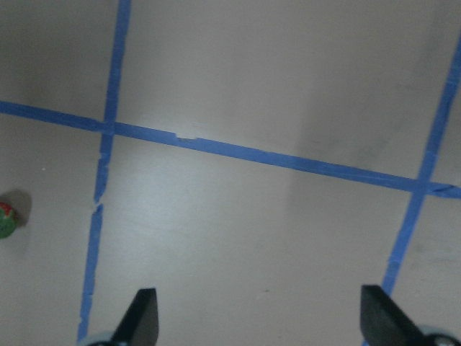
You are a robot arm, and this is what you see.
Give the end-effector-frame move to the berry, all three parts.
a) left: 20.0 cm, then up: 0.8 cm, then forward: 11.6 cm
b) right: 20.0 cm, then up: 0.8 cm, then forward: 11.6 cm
a
